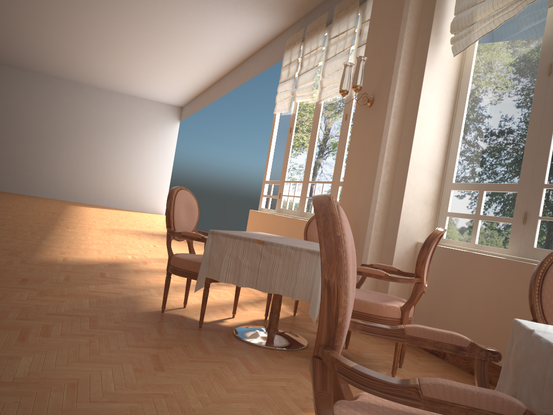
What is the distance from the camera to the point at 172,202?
11.4 ft

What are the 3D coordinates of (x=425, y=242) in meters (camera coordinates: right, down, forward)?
(0.86, 0.17, 2.76)

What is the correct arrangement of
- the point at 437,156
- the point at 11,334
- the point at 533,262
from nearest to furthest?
the point at 11,334
the point at 533,262
the point at 437,156

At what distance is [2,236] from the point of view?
19.2 feet

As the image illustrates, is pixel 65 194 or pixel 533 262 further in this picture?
pixel 65 194

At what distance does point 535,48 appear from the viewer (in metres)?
3.31

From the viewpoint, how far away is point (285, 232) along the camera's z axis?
253 inches

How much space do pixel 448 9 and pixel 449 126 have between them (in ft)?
3.07

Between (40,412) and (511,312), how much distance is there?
8.64 feet

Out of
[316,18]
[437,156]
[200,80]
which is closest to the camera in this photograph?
[437,156]

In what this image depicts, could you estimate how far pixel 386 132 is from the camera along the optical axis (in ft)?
13.0

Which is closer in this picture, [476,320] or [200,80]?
[476,320]

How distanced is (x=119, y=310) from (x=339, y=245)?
9.01 feet

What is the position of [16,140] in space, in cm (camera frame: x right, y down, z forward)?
(-849, -237, 1564)

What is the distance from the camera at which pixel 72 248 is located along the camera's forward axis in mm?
5824

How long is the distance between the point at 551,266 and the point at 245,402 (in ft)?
4.53

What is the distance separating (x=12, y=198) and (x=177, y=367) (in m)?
12.6

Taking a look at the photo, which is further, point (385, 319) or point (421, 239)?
point (421, 239)

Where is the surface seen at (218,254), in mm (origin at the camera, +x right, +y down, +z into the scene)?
(-364, 262, 3028)

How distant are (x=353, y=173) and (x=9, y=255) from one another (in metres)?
3.44

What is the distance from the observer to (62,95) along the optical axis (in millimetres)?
16047

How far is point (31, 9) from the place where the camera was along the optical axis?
374 inches

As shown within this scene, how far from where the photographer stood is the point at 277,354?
2924 millimetres
